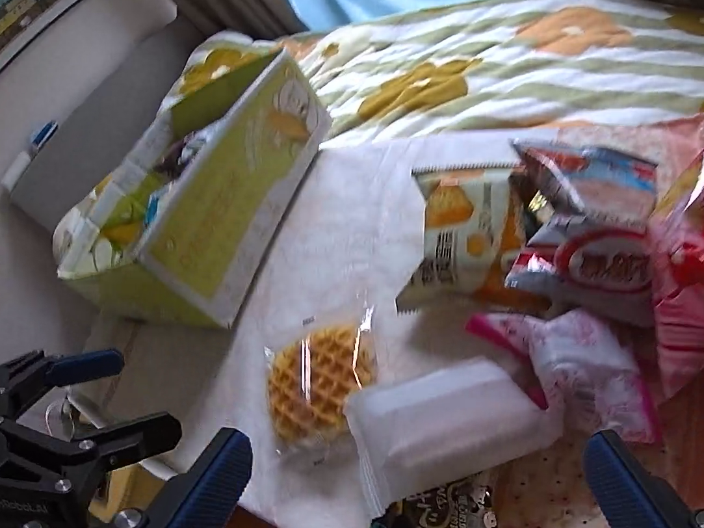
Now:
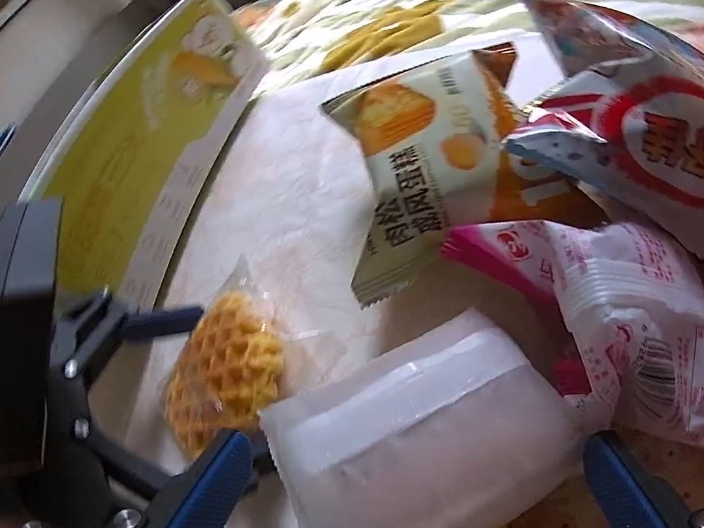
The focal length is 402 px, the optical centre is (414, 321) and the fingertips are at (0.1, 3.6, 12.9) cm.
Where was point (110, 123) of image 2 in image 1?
[222, 165]
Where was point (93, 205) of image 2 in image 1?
[206, 225]
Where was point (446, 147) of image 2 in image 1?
[469, 240]
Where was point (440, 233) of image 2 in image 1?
[452, 288]
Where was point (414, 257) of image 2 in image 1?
[435, 294]
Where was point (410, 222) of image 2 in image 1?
[437, 275]
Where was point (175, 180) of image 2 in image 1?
[262, 211]
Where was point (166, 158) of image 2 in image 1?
[258, 194]
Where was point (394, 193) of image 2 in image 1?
[432, 257]
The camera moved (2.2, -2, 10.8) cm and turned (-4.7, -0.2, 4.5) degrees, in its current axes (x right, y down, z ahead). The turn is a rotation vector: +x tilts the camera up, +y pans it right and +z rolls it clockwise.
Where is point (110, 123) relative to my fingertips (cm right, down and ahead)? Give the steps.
Same point in image 1: (222, 165)
Lens distortion: too large to triangulate
Estimated depth ≈ 18.4 cm
Right of the camera ≈ -20.2 cm
Down from the camera ≈ -13.1 cm
Offset = (right, down, depth) - fingertips = (-20.2, -13.1, 18.4) - (0.1, 3.6, 12.9) = (-20.3, -16.7, 5.5) cm
If I closed now, would that point be between the fingertips? no
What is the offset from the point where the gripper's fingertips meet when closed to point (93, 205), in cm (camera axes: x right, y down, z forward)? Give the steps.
Same point in image 1: (206, 225)
Lens distortion: too large to triangulate
Estimated depth ≈ 18.7 cm
Right of the camera ≈ -20.5 cm
Down from the camera ≈ -7.4 cm
Offset = (right, down, depth) - fingertips = (-20.5, -7.4, 18.7) - (0.1, 3.6, 12.9) = (-20.6, -11.0, 5.8) cm
If I closed now, would that point be between the fingertips? no
